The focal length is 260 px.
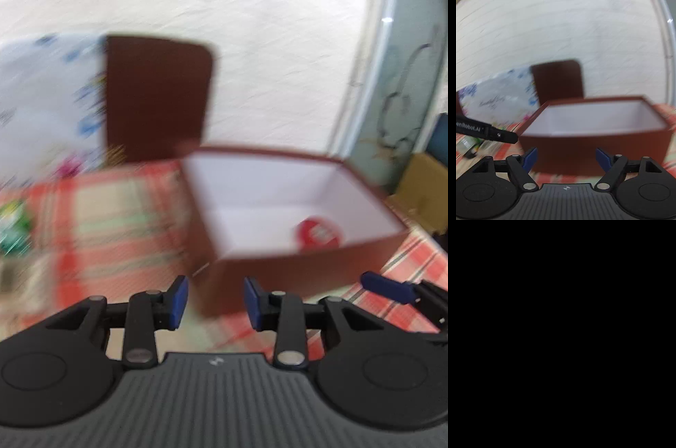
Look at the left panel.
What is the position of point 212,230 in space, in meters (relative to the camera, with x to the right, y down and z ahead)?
(-0.009, 0.005, 0.199)

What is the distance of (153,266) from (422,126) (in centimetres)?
161.3

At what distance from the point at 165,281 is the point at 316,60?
2.064ft

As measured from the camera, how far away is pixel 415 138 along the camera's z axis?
3.721 feet

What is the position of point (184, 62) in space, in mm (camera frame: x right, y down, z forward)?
(-67, -284, 383)

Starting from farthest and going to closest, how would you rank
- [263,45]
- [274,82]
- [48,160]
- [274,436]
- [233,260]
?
[274,82], [263,45], [48,160], [233,260], [274,436]

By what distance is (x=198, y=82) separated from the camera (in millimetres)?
421

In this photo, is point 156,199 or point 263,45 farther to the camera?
point 263,45

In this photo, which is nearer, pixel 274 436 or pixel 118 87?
pixel 274 436

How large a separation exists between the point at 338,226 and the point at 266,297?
0.352 metres

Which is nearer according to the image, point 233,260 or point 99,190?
point 233,260

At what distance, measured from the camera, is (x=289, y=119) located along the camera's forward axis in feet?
2.030

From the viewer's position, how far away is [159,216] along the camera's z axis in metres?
0.353

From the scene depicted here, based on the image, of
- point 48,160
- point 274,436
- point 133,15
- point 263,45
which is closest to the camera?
point 274,436

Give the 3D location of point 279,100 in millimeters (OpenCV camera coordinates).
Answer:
(139, -300, 567)

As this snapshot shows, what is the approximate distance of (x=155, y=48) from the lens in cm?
34.2

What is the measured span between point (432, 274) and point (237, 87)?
552 mm

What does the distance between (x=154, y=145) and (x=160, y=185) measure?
10.2 centimetres

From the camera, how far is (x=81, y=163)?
15.56 inches

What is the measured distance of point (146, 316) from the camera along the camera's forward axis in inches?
3.14

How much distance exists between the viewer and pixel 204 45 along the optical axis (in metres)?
0.383

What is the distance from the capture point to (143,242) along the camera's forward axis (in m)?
0.311

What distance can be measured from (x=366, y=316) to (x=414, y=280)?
0.399m
